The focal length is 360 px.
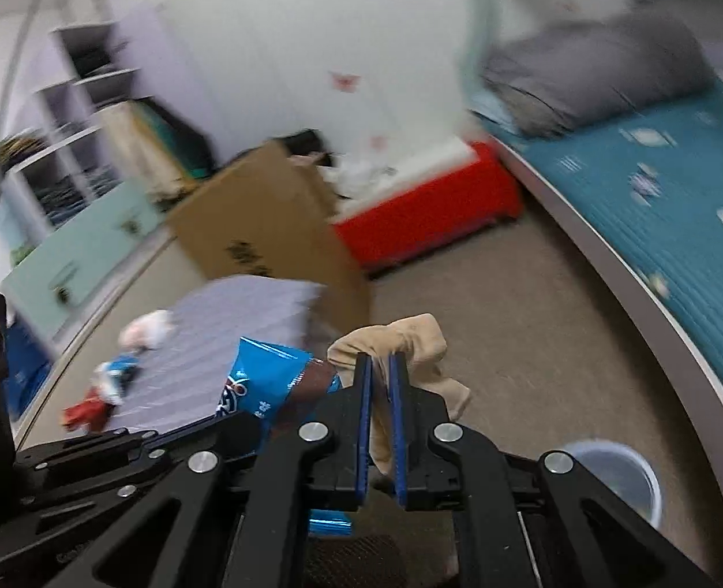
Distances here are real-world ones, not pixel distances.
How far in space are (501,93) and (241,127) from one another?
1.256 metres

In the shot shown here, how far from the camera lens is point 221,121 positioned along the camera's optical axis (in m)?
1.577

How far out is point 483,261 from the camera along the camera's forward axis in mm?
1413

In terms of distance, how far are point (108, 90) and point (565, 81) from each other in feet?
6.588

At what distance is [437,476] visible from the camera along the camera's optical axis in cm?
6.7

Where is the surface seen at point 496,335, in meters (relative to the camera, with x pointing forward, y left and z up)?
(1.098, -0.438, -0.140)

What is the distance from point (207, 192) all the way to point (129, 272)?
0.419 m

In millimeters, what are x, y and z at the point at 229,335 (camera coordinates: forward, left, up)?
(385, 150, -49)

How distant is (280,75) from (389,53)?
536mm

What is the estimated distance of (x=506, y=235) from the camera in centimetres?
145.7

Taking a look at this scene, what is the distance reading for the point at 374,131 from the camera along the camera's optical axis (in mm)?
1606

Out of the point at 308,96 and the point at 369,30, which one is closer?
the point at 369,30

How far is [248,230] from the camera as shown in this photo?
117.8 centimetres

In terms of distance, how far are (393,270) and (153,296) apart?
1.087 metres

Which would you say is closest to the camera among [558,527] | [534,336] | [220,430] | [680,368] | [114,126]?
[558,527]

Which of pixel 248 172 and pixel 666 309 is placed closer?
pixel 666 309

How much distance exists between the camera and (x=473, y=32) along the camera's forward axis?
125.5 centimetres

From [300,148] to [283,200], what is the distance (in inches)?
18.95

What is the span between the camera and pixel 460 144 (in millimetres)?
1464

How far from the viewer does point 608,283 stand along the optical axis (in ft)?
2.150

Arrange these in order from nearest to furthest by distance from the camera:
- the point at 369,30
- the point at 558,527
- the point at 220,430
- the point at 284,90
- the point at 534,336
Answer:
the point at 558,527 < the point at 220,430 < the point at 534,336 < the point at 369,30 < the point at 284,90

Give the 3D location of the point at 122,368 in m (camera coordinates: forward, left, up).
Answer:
(0.445, 0.365, -0.118)
